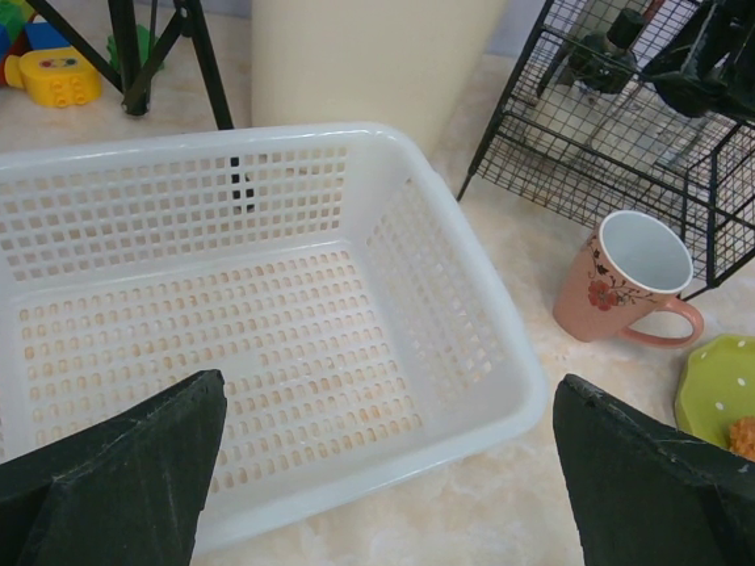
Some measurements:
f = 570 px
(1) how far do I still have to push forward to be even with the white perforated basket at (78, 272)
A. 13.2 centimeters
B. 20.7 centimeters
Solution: B.
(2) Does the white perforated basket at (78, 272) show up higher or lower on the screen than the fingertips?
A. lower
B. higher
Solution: B.
